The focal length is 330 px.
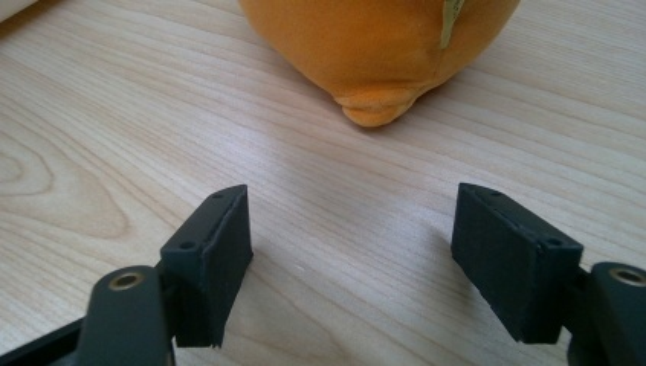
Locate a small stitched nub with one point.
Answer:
[374, 110]

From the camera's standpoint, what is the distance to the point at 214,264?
0.214 ft

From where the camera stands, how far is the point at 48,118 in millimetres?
139

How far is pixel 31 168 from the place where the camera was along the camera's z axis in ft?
0.413

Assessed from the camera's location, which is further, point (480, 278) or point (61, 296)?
point (61, 296)

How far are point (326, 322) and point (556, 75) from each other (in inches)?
5.87

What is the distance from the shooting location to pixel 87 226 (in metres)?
0.114

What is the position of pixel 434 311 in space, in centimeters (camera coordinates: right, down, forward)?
(3.4, 3.9, 10.0)

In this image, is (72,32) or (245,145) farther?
(72,32)

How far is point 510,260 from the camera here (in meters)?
0.068

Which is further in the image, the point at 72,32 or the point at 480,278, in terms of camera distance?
the point at 72,32

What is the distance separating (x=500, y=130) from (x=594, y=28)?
0.307 feet

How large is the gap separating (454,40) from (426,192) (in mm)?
51

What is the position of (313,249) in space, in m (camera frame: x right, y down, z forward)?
(-0.003, 0.022, 0.110)

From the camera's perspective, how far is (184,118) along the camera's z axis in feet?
0.454

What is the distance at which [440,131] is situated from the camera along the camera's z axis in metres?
0.134

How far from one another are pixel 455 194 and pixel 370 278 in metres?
0.045

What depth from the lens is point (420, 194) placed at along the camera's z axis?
12.0 cm
